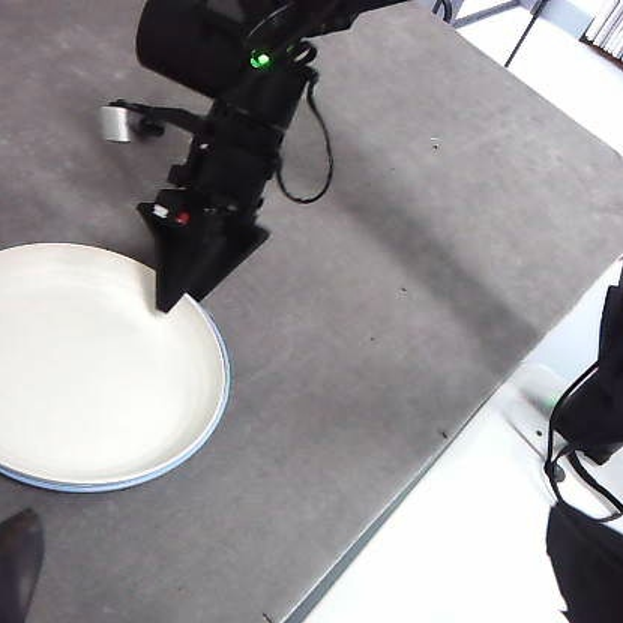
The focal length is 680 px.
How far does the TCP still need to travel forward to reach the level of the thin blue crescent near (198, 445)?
12.7 inches

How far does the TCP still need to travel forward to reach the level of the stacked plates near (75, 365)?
14.2 inches

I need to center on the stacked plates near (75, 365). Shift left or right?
Left

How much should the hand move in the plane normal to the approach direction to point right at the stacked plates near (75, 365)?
Left: 6.4 inches / down: 4.2 inches

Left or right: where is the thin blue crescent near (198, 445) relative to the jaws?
Left

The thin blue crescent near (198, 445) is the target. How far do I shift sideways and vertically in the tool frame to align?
Left: 2.8 inches / down: 6.0 inches

